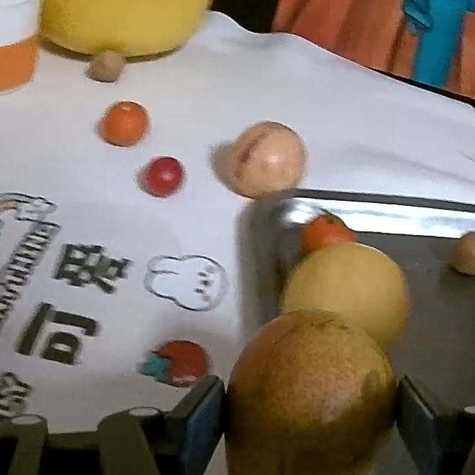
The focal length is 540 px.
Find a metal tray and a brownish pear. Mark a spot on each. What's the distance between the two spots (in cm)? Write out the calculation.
Metal tray: at (448, 348), depth ≈ 27.4 cm
Brownish pear: at (311, 383), depth ≈ 13.9 cm
Difference in the image plane ≈ 7.4 cm
Depth difference = 27.4 − 13.9 = 13.5 cm
Distance = √(difference in the image plane² + depth difference²) = √(7.4² + 13.5²) = 15.4 cm
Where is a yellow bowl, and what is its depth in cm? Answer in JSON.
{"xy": [97, 7], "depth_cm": 38.0}
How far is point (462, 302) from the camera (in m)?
0.305
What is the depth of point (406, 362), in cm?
26.0
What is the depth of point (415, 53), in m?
0.832
